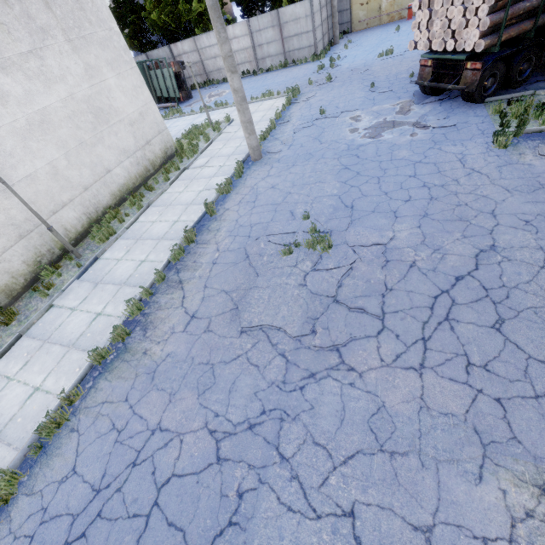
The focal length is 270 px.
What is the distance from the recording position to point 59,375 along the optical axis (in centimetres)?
614

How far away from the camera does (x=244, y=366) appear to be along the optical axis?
17.0 ft

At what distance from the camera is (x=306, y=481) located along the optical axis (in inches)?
148

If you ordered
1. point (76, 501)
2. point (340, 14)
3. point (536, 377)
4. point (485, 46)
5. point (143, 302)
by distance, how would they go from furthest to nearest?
point (340, 14)
point (485, 46)
point (143, 302)
point (76, 501)
point (536, 377)

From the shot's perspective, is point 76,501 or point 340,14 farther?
point 340,14

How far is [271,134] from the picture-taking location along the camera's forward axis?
526 inches

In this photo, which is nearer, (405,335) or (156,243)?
(405,335)

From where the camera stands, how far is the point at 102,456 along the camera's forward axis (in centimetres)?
467

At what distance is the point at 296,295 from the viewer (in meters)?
6.05

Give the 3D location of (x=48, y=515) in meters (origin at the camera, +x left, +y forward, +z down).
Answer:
(3.48, 4.24, 3.78)

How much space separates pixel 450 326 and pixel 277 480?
147 inches

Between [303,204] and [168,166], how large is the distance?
792cm

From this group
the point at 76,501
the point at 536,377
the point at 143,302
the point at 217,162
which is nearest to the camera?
the point at 536,377

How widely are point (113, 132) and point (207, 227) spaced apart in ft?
22.2

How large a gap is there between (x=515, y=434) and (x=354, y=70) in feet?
68.2

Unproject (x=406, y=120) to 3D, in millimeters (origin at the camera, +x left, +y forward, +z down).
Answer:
(-5306, 10781, -6014)

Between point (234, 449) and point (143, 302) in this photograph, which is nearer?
point (234, 449)

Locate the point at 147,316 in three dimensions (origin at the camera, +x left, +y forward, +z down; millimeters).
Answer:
(3088, 6746, 1086)

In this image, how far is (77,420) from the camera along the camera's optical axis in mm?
5254

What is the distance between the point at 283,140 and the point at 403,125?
4913 mm

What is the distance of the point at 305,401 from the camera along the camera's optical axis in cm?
448

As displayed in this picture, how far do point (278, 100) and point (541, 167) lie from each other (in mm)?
14817

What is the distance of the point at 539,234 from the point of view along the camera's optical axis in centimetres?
559
